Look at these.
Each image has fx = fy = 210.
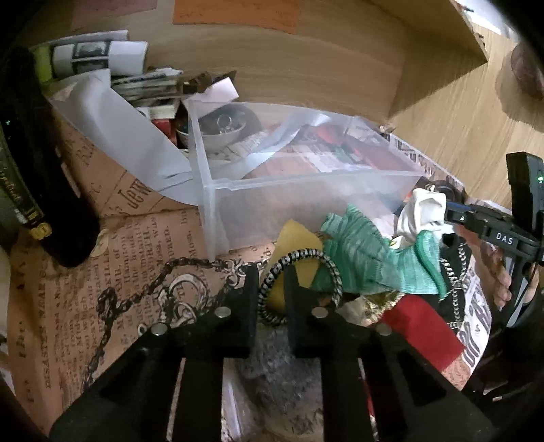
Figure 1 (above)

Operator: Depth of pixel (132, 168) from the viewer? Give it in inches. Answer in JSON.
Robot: {"answer_in": 7}
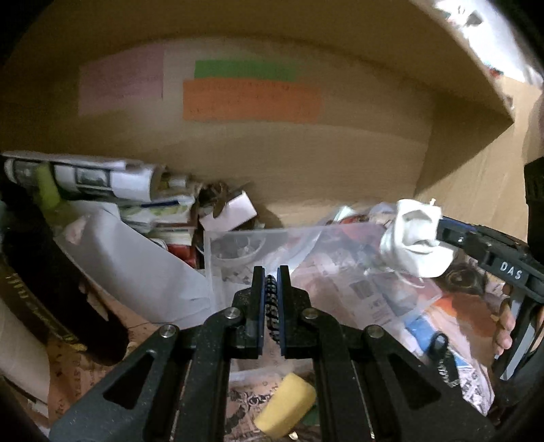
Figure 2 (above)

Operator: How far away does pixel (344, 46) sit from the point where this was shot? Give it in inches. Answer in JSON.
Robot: {"answer_in": 8}
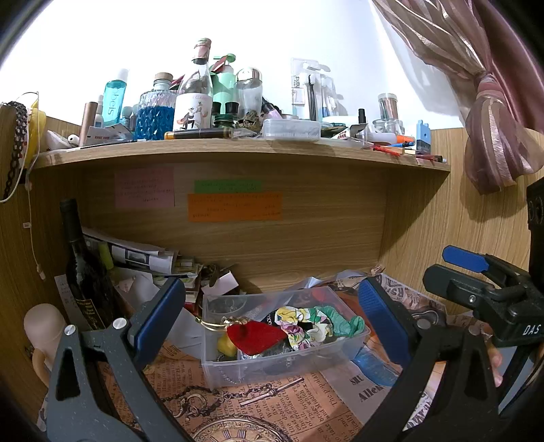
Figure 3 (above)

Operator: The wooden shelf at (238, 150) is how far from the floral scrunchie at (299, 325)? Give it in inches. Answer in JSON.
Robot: {"answer_in": 10}
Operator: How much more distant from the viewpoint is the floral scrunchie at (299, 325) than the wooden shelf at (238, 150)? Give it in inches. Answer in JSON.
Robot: {"answer_in": 3}
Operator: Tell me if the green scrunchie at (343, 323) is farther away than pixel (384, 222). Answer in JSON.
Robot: {"answer": false}
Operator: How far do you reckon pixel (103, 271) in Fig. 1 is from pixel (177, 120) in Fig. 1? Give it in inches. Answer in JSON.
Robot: {"answer_in": 8}
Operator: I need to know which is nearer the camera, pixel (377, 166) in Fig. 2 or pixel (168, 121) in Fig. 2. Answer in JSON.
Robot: {"answer": "pixel (168, 121) in Fig. 2"}
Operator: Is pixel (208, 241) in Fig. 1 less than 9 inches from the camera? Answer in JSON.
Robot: {"answer": true}
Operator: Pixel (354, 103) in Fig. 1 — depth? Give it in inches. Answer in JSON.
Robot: {"answer_in": 16}
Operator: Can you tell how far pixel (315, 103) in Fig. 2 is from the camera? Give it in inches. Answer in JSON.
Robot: {"answer_in": 11}
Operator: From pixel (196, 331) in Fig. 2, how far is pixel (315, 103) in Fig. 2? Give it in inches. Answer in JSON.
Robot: {"answer_in": 13}
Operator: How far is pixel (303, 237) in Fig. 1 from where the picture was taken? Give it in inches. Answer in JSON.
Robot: {"answer_in": 6}
